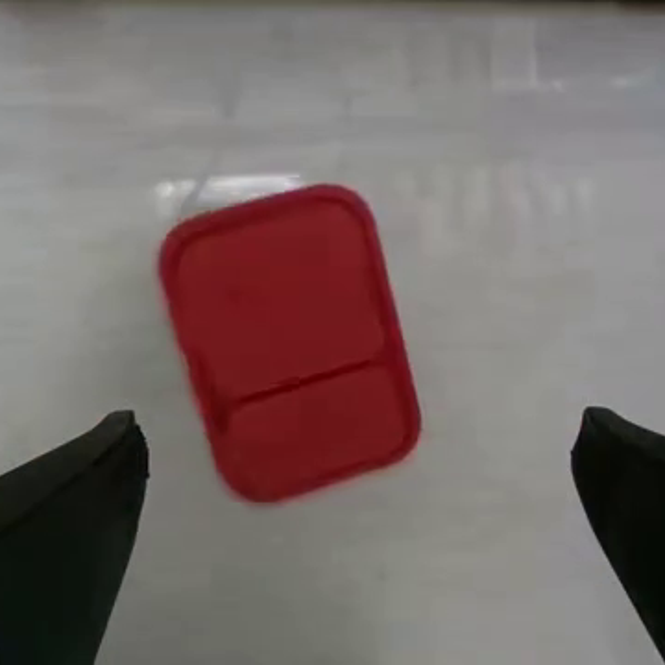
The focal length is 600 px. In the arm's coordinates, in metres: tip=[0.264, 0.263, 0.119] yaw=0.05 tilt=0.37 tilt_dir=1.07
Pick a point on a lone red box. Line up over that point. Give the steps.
Lone red box: pixel (290, 340)
Where the gripper would land: (332, 422)
Gap right in the picture ≈ -0.009 m
Gap up in the picture ≈ 0.017 m
Picture right, in the arm's axes = (cos(yaw), sin(yaw)) = (cos(0.05), sin(0.05)) = (0.999, 0.050)
Picture up, in the arm's axes = (-sin(yaw), cos(yaw)) = (-0.050, 0.999)
Move = gap right * picture right + gap up * picture up = -0.009 * (0.999, 0.050) + 0.017 * (-0.050, 0.999) = (-0.010, 0.017) m
Goal = tip + move = (0.264, 0.263) + (-0.010, 0.017) = (0.254, 0.280) m
Distance to move = sqrt((-0.010)^2 + 0.017^2) = 0.01972 m
Already lined up (within 0.02 m)? 0.01972 < 0.02, so yes
